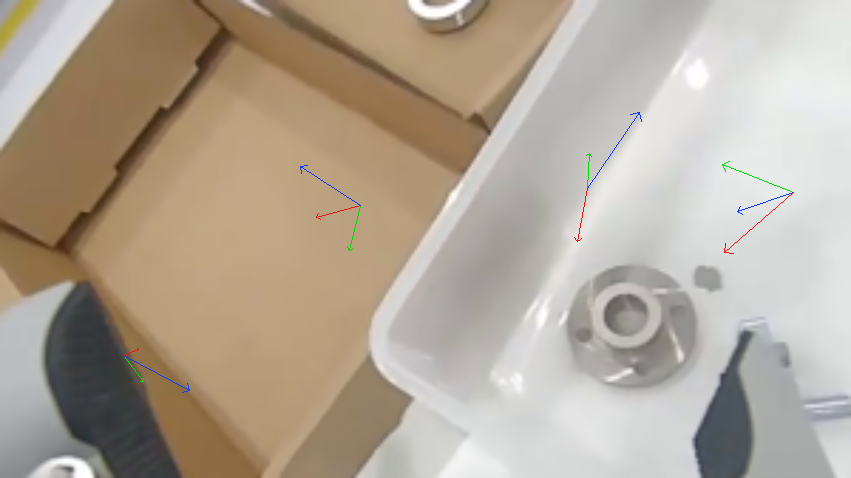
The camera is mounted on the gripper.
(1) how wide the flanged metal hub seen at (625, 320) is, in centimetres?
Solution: 6 centimeters
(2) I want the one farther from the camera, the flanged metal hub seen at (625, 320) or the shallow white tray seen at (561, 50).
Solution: the flanged metal hub
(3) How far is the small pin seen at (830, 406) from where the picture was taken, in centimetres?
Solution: 25 centimeters
